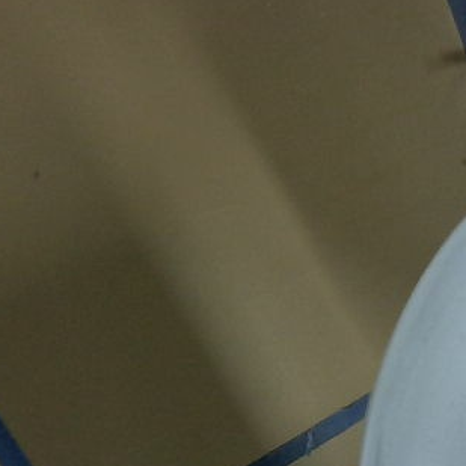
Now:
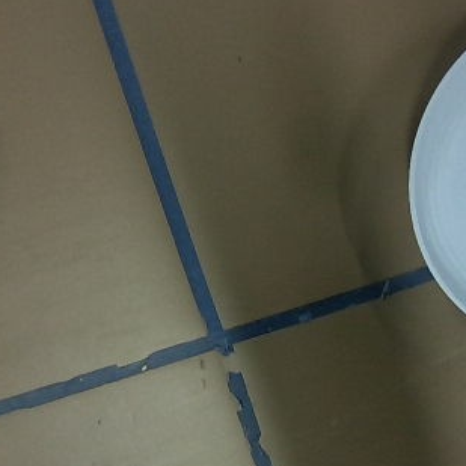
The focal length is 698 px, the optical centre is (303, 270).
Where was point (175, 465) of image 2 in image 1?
out of view
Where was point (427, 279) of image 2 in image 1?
[360, 417]
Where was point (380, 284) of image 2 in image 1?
[301, 438]
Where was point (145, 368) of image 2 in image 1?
out of view
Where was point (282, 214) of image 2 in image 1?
[145, 384]
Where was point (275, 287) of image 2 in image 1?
out of view
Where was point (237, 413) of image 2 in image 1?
out of view
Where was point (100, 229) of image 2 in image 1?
out of view
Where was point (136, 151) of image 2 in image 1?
out of view
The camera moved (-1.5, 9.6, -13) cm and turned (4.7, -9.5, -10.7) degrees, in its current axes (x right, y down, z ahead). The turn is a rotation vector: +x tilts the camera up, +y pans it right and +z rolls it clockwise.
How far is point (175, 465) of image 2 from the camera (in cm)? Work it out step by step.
Same point in image 1: out of view, so can't triangulate
Depth ≈ 44.2 cm
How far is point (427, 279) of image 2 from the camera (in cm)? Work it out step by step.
Same point in image 1: (360, 417)
Lens distortion: small
With the camera's turn undone = (360, 417) rotated by (-4.7, 9.5, 10.7) degrees = (446, 502)
Parallax in y = 502 - 279 = 223 px
Pixels from centre = 502 - 270 = 232 px
Depth = (focal length × move down - pixels from centre × move ahead) / parallax = (698 × 9.6 - 232 × (-13)) / 223 = (6700.8 - (-3016)) / 223 = 9716.8 / 223 = 43.6 cm
